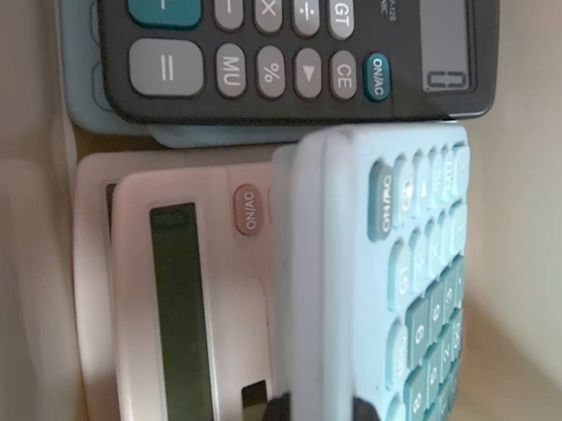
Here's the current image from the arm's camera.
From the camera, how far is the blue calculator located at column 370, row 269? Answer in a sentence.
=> The depth of the blue calculator located at column 370, row 269 is 8.8 centimetres.
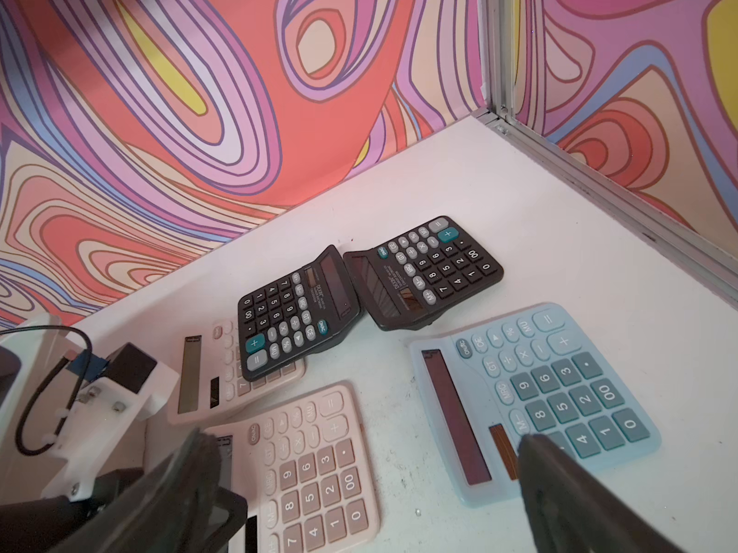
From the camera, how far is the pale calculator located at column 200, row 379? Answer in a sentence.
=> The depth of the pale calculator located at column 200, row 379 is 36.7 centimetres.
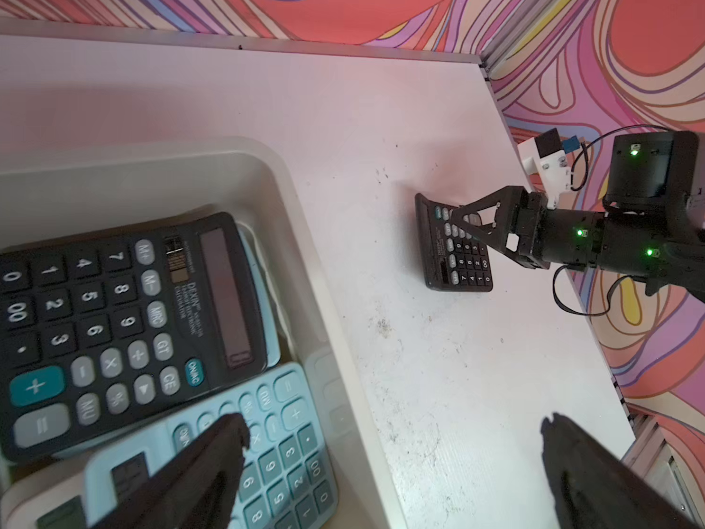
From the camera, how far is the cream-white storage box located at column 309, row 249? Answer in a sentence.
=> The depth of the cream-white storage box located at column 309, row 249 is 22.4 centimetres.
